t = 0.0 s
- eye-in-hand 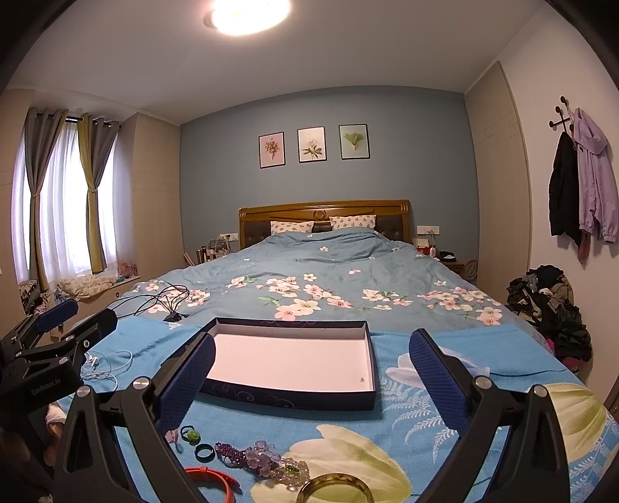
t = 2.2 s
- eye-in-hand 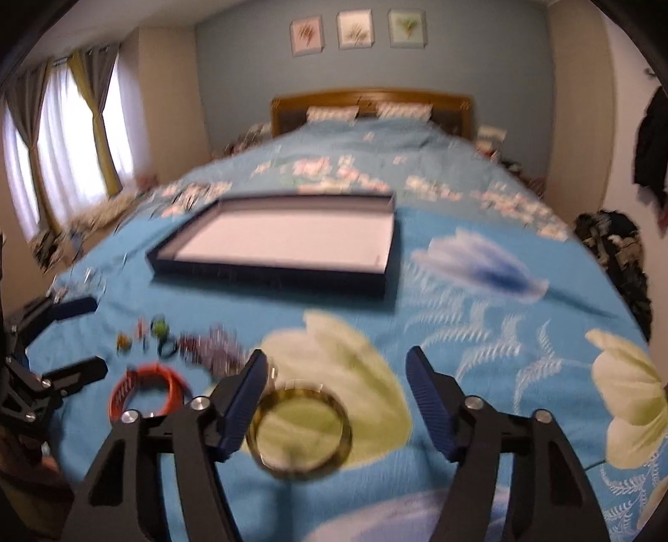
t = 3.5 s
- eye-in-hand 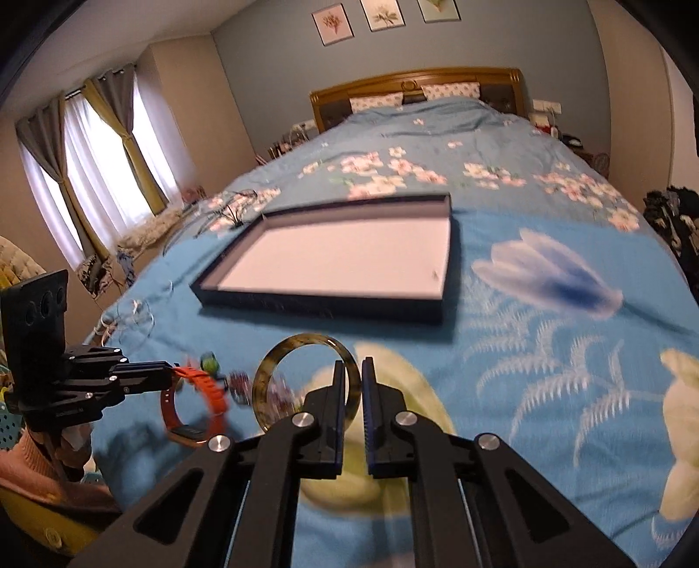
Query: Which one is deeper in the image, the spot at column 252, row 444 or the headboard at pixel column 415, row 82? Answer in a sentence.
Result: In terms of distance to the camera, between the headboard at pixel column 415, row 82 and the spot at column 252, row 444 the larger belongs to the headboard at pixel column 415, row 82.
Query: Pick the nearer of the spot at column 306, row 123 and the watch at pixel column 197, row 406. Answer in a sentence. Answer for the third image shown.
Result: Of the spot at column 306, row 123 and the watch at pixel column 197, row 406, the shallower in depth is the watch at pixel column 197, row 406.
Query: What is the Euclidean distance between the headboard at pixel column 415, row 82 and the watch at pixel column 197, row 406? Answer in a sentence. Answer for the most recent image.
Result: The segment joining the headboard at pixel column 415, row 82 and the watch at pixel column 197, row 406 has a length of 233 cm.
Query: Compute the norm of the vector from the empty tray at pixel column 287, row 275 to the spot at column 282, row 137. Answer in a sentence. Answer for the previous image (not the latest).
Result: The empty tray at pixel column 287, row 275 and the spot at column 282, row 137 are 192 cm apart.
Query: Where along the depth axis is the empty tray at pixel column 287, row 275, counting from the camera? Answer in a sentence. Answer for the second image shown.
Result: The distance from the camera to the empty tray at pixel column 287, row 275 comes out to 23 cm.
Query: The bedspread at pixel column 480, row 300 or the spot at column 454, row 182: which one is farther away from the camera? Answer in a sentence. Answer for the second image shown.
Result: From the camera's viewpoint, the farther of the bedspread at pixel column 480, row 300 and the spot at column 454, row 182 is the spot at column 454, row 182.
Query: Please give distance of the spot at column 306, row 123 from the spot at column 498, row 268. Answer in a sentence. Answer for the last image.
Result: The straight-line distance between the spot at column 306, row 123 and the spot at column 498, row 268 is 265 cm.
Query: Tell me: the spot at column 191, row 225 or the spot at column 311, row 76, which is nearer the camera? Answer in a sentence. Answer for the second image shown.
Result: Between the spot at column 191, row 225 and the spot at column 311, row 76, the one that comes first in depth is the spot at column 191, row 225.
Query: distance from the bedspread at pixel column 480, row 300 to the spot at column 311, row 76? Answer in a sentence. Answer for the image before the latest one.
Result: The bedspread at pixel column 480, row 300 and the spot at column 311, row 76 are 253 cm apart.
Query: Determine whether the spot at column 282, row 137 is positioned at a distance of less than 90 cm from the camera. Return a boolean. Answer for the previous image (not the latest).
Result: false
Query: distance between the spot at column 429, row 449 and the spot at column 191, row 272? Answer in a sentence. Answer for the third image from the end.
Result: The spot at column 429, row 449 and the spot at column 191, row 272 are 144 cm apart.
